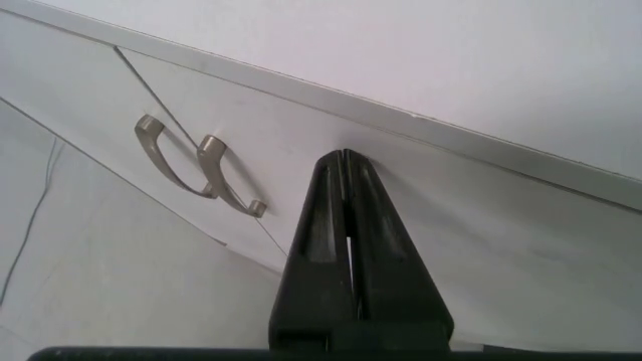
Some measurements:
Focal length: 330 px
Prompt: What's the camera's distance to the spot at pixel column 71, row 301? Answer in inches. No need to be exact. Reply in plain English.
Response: Depth: 39 inches.

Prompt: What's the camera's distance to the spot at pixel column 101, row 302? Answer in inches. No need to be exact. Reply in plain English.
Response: Depth: 39 inches.

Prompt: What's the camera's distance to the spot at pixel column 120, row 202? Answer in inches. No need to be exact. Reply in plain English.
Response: Depth: 44 inches.

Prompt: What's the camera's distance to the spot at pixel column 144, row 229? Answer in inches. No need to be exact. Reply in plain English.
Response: Depth: 42 inches.

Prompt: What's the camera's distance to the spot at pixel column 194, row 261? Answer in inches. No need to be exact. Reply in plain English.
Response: Depth: 39 inches.

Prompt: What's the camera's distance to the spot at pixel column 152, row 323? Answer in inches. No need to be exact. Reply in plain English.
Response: Depth: 37 inches.

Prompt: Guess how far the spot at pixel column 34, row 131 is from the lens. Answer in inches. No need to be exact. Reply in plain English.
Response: Maybe 52 inches.

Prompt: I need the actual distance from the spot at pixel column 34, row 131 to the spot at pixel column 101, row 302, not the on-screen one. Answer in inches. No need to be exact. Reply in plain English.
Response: It comes to 33 inches.

